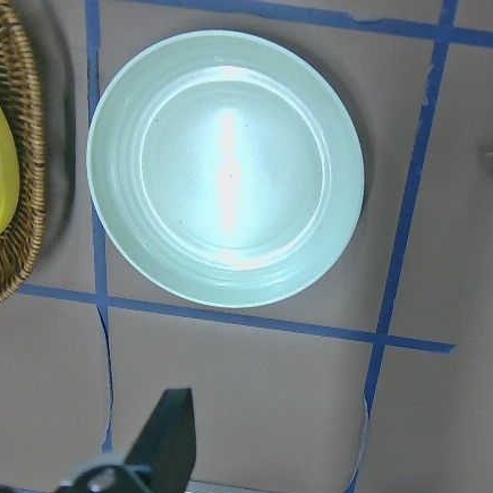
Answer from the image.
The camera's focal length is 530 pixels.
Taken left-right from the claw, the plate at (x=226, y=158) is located 8.0 cm to the left.
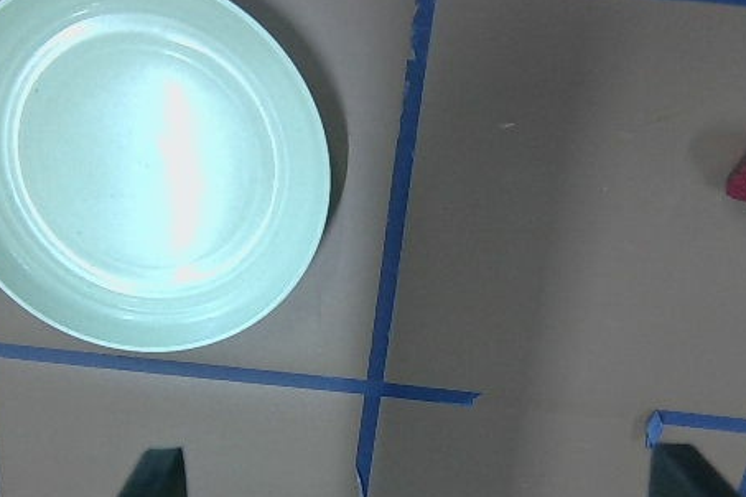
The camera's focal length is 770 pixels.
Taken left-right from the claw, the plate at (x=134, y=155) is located 13.4 cm to the left.
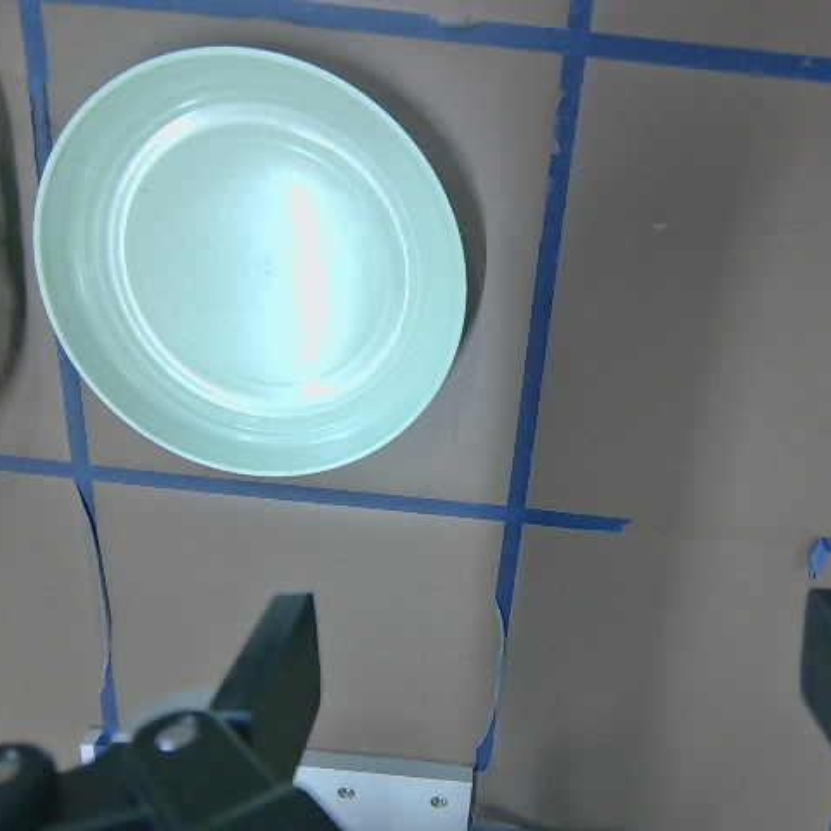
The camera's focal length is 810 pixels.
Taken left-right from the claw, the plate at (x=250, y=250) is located 13.4 cm to the left.
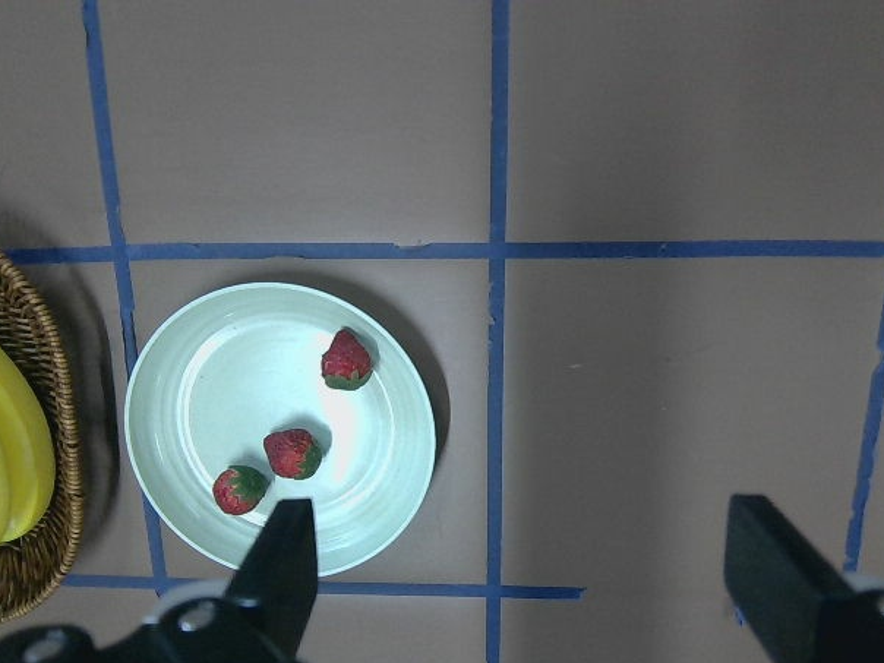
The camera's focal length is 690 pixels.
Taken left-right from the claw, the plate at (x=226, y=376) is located 17.3 cm to the left.
